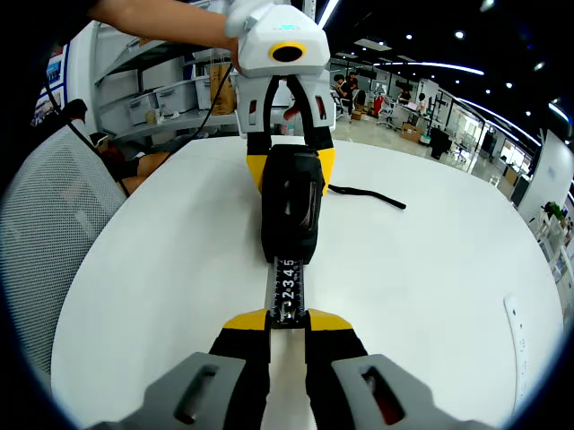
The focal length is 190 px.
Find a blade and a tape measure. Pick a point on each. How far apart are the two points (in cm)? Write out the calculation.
Blade: at (288, 289), depth ≈ 13.1 cm
Tape measure: at (288, 199), depth ≈ 12.6 cm
Difference in the image plane ≈ 6.4 cm
Depth difference = 13.1 − 12.6 = 0.5 cm
Distance = √(difference in the image plane² + depth difference²) = √(6.4² + 0.5²) = 6.4 cm
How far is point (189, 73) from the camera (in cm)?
168.9
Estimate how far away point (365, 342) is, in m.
0.111
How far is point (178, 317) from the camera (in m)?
0.116
